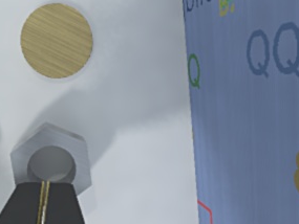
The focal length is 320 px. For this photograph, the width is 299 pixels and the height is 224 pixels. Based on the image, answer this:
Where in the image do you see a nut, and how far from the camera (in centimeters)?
(57, 139), 10.2 centimeters

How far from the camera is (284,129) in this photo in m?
0.082

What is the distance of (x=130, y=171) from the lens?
125 millimetres

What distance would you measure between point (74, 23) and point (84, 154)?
0.045 metres

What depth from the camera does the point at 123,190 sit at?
0.408 feet

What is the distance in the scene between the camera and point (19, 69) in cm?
10.9

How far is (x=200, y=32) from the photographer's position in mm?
114

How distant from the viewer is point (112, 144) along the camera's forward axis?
12.2 cm

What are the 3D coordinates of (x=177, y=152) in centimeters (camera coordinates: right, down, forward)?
(1.0, 1.6, 13.0)

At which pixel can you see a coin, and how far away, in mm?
[56,40], 110 mm

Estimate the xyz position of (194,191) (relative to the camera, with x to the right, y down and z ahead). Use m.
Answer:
(0.017, 0.032, 0.134)

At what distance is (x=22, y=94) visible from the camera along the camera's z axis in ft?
0.360

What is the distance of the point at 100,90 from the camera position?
0.388 feet
